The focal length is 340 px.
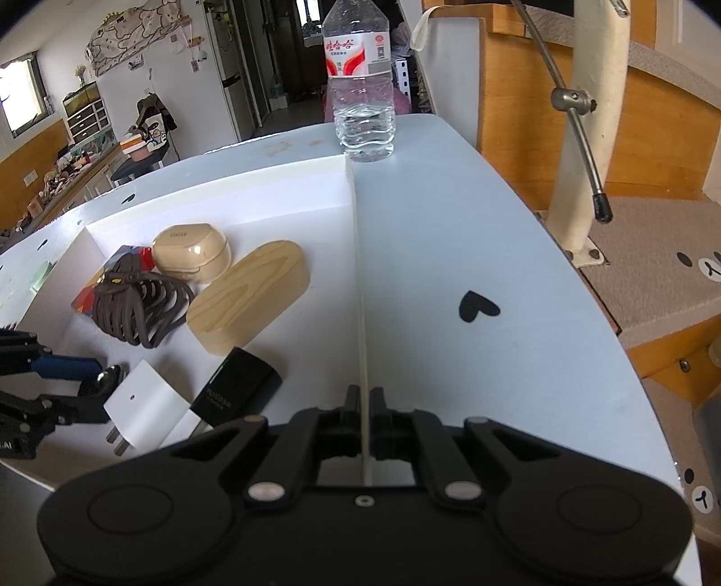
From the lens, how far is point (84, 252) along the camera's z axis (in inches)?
10.59

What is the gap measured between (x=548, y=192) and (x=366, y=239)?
0.29m

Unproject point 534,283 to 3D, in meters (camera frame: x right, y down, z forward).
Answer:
(0.115, -0.020, 0.212)

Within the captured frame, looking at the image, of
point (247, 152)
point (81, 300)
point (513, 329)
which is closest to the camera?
point (513, 329)

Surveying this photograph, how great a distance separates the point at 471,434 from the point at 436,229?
21.0cm

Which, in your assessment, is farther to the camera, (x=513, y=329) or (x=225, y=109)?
(x=225, y=109)

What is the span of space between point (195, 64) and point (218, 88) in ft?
1.00

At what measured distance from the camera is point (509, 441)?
74mm

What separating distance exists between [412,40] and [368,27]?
21.6cm

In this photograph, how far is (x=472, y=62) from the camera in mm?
312

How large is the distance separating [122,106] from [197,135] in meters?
0.83

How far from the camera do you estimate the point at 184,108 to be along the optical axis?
2059mm

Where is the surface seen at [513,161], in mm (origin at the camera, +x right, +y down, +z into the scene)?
(186, -195, 373)

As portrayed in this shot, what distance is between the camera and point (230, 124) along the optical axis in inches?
89.31

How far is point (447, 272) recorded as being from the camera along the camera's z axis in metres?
0.23

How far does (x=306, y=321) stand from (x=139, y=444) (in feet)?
0.42

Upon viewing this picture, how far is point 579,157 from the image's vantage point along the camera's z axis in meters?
0.23

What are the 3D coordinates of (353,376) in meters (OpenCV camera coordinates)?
(-0.009, 0.034, 0.180)

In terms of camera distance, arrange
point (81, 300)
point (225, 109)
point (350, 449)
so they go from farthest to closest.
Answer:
1. point (225, 109)
2. point (81, 300)
3. point (350, 449)

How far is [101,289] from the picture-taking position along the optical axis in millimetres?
193

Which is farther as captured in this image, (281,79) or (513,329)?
(281,79)

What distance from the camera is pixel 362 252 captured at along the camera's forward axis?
0.25 m

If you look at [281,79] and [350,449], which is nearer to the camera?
[350,449]
